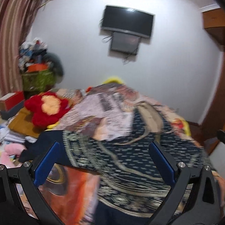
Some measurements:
Prompt: What is the true 3D distance from the spot at pixel (109, 94) to the red plush toy near (47, 108)?
Response: 46.5 centimeters

Prompt: Estimate how far from the lens the red plush toy near (47, 108) is.
Response: 50.3 centimeters

Prompt: Depth of the spot at pixel (66, 180) from the viewer?
Response: 24.9 centimeters

